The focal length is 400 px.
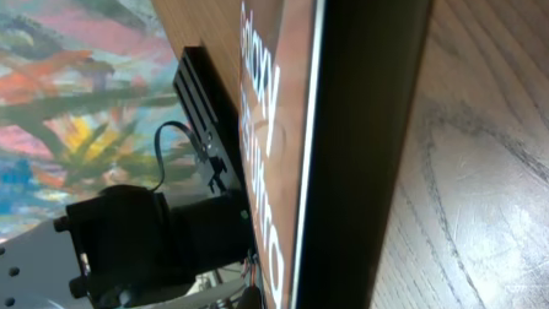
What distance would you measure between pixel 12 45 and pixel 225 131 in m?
0.636

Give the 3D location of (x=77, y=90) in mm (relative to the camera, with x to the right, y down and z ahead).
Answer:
(-471, -154, 948)

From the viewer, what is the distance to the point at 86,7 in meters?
0.777

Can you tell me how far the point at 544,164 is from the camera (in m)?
0.180

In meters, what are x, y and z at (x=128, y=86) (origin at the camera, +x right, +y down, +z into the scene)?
(-0.374, -0.174, 1.019)

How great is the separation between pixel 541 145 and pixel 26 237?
0.301m

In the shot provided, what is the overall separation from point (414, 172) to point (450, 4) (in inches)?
3.67

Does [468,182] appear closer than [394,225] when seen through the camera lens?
Yes

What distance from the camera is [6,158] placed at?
1.044 meters

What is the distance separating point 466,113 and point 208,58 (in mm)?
298

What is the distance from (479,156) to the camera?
0.205 metres

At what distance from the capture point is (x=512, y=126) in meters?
0.189

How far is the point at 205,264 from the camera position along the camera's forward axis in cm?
32.6

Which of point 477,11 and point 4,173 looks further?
point 4,173

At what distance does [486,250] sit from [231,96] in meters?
0.271

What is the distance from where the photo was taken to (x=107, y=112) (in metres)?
1.065

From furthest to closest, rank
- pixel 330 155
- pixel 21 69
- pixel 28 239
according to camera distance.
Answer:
1. pixel 21 69
2. pixel 28 239
3. pixel 330 155

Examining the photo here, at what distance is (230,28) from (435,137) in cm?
23.7

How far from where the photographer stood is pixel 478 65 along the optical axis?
0.198 meters

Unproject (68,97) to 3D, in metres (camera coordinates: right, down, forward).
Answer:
(-0.498, -0.138, 0.953)

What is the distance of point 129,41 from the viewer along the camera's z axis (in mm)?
896

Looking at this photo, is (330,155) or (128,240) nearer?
(330,155)

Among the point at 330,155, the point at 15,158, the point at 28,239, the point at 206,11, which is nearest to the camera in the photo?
the point at 330,155
